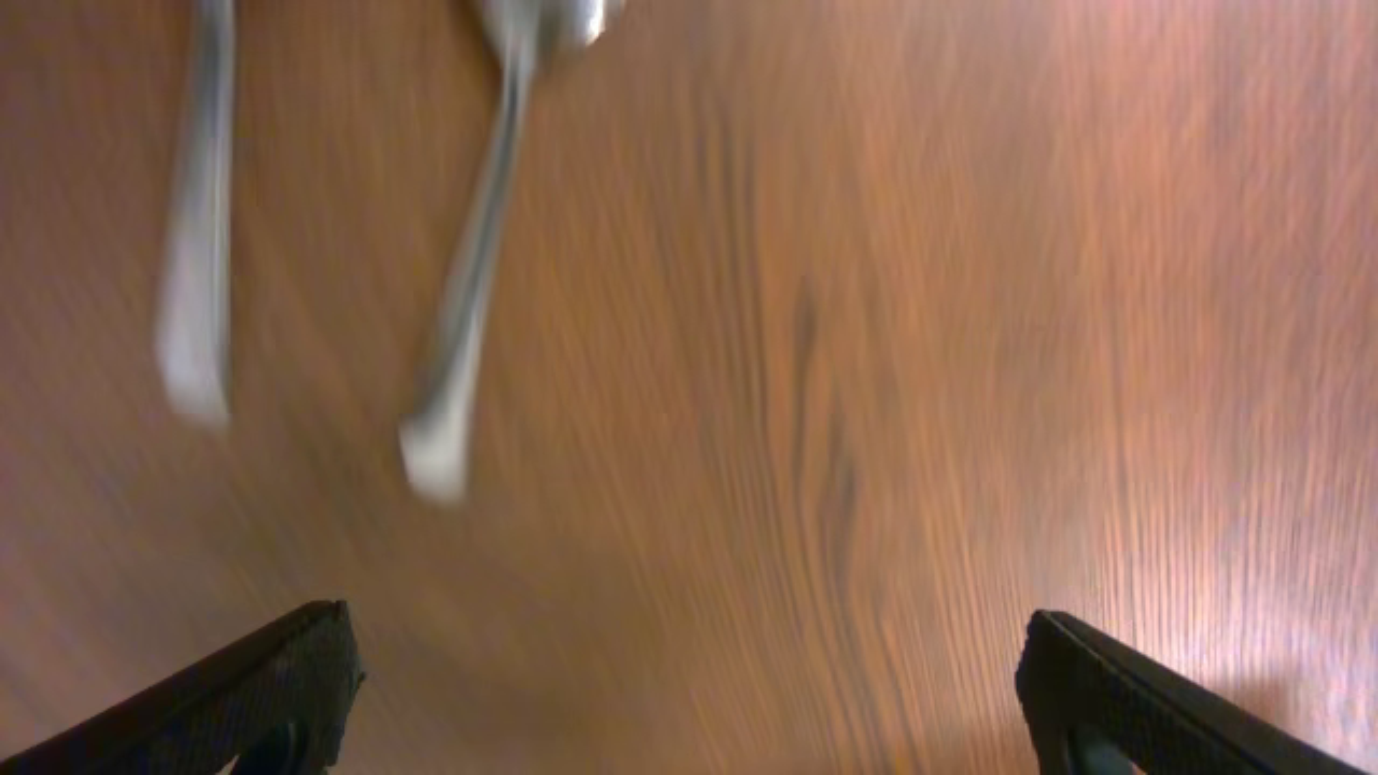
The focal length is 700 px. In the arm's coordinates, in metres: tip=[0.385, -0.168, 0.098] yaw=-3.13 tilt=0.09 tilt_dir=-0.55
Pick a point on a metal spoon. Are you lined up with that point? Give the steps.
Metal spoon: at (194, 304)
Spot straight below the gripper: (714, 369)
Gap right in the image ~ -0.145 m
Gap up in the image ~ 0.017 m
Image right, in the arm's axes = (cos(yaw), sin(yaw)) = (cos(-3.13), sin(-3.13)) = (-1.000, -0.012)
Image up, in the arm's axes = (-sin(yaw), cos(yaw)) = (0.012, -1.000)
Move = gap right * image right + gap up * image up = -0.145 * (-1.000, -0.012) + 0.017 * (0.012, -1.000) = (0.145, -0.015) m
New position = tip + move = (0.385, -0.168) + (0.145, -0.015) = (0.530, -0.183) m
Distance to move = sqrt(0.145**2 + (-0.015)**2) = 0.146 m
Lined up (within 0.02 m)? 0.146 >= 0.02, so no
